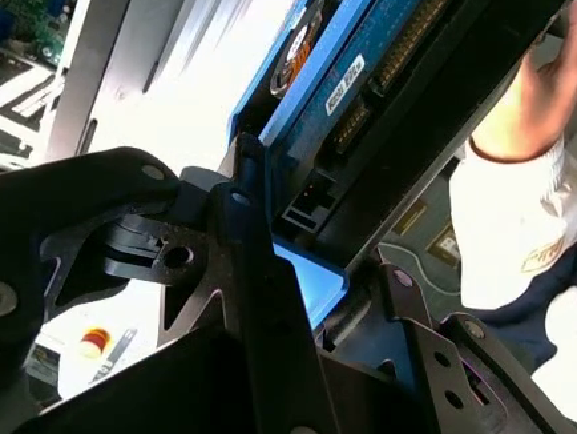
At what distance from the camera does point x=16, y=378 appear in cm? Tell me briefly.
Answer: The depth is 6.5 centimeters.
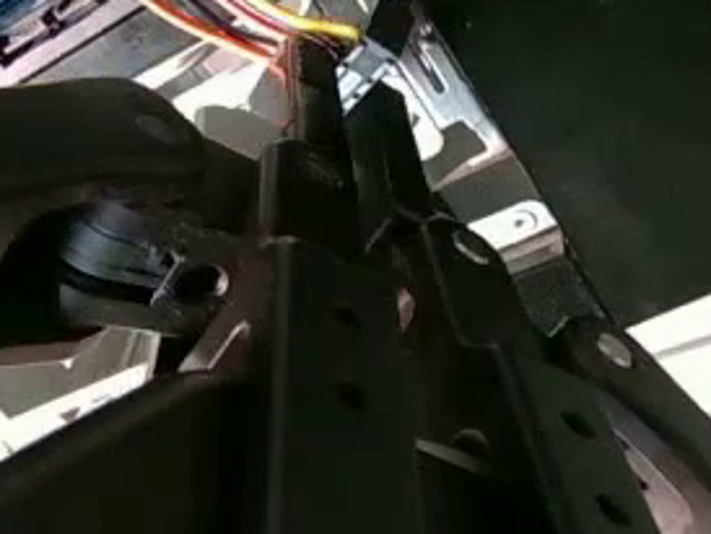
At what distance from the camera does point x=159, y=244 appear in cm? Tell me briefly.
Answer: The depth is 11.4 centimeters.
